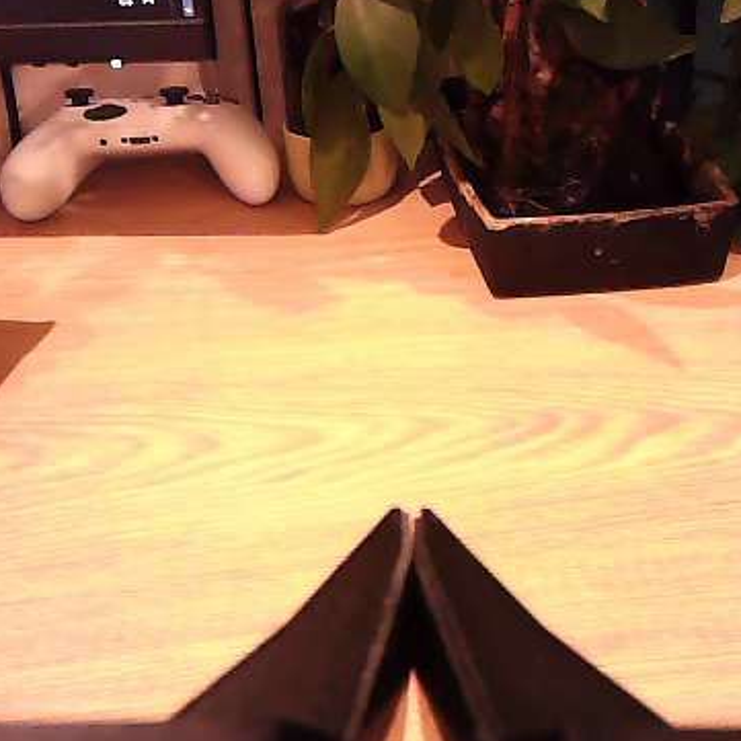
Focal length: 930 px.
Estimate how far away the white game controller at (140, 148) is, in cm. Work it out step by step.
Real span ~ 15.0 cm
Edges: (6, 158), (268, 139)
Span in the image = sqrt((268 - 6)**2 + (158 - 139)**2) = 263 px
Distance = focal length * real span / span in the image = 930 * 15.0 / 263 = 53.0 cm
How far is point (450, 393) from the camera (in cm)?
38.9
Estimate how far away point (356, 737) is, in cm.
8.2
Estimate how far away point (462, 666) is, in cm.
8.8
